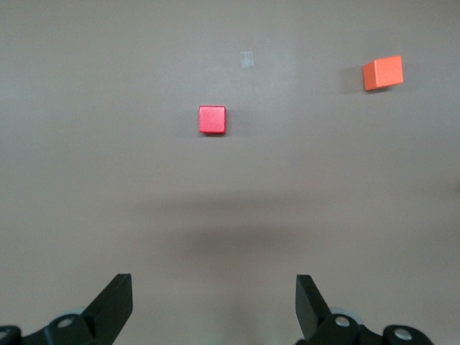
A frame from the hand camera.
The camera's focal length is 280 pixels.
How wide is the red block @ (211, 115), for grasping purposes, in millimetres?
Approximately 48 millimetres.

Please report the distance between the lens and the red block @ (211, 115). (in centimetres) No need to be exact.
Approximately 51 centimetres.

